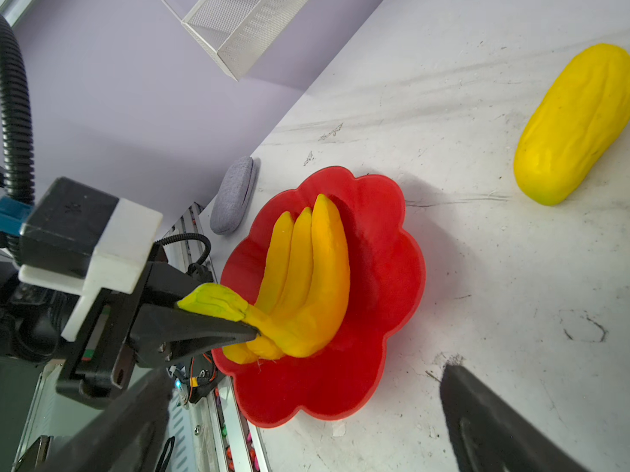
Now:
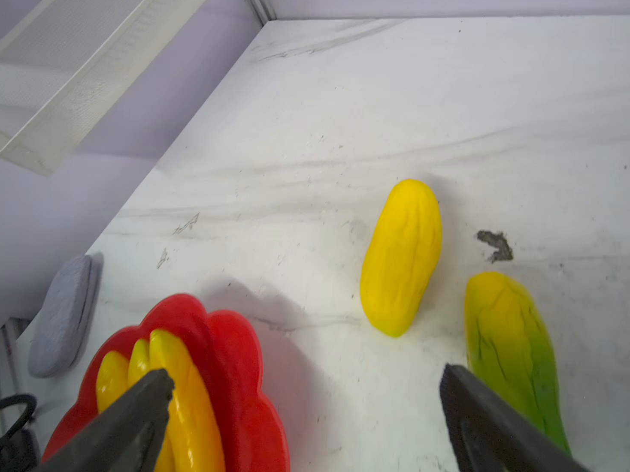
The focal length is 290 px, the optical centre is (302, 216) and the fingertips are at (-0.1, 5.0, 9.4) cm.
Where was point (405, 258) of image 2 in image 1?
[581, 115]
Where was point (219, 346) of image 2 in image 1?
[363, 204]
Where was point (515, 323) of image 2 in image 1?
out of view
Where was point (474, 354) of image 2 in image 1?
out of view
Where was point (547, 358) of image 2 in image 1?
out of view
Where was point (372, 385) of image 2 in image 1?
[513, 249]
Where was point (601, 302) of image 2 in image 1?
out of view
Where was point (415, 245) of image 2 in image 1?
[596, 103]
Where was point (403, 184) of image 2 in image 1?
[589, 50]
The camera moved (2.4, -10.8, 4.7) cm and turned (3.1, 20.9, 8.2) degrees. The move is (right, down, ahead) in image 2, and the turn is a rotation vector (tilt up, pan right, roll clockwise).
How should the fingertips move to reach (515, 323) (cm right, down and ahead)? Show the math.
In image 1: out of view, so can't triangulate
Depth ≈ 18.0 cm
Right of the camera ≈ 13.3 cm
Down from the camera ≈ 6.2 cm
From the fingertips = (right, down, depth) − fingertips = (13.3, 6.2, 18.0) − (-0.1, 5.0, 9.4) = (13.4, 1.2, 8.6) cm
Between the fingers? no
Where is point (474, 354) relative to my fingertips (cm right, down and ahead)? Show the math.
In image 1: out of view, so can't triangulate
Depth ≈ 18.9 cm
Right of the camera ≈ 11.3 cm
Down from the camera ≈ 8.4 cm
From the fingertips = (right, down, depth) − fingertips = (11.3, 8.4, 18.9) − (-0.1, 5.0, 9.4) = (11.4, 3.4, 9.5) cm
Between the fingers? no
